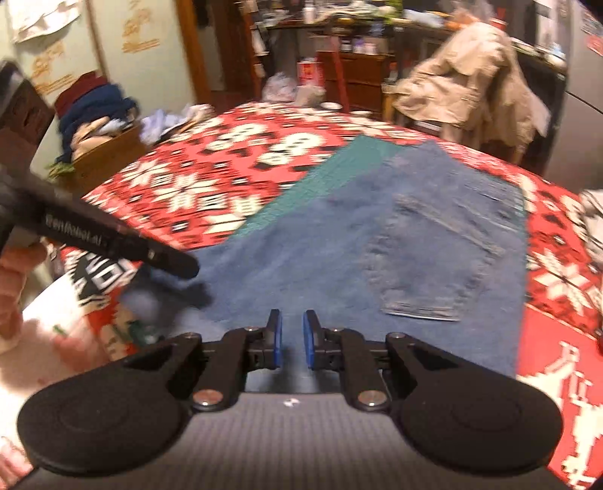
Work out how far the wooden dresser at [358, 79] is from the beige coat at [467, 83]. Tell me briefly.
Answer:
That's roughly 1036 mm.
Say the depth of the wooden dresser at [358, 79]. Tell me briefly.
Answer:
Its depth is about 1550 mm.
what depth is the beige coat at [467, 83] at
Tell me briefly.
Answer:
The depth is 682 mm.
What's the depth to pixel [279, 221]? Tell me briefly.
Answer:
267 mm from the camera.
In this photo, does pixel [306, 50] lie less than 3000 mm from the point the shot was taken from?
Answer:
yes
Would you say pixel [448, 277] or pixel [447, 231] is farther from the camera? Tell me briefly.
Answer:
It's pixel [447, 231].
the depth at pixel [203, 240]? Tell me briefly.
Answer:
Approximately 289 mm.
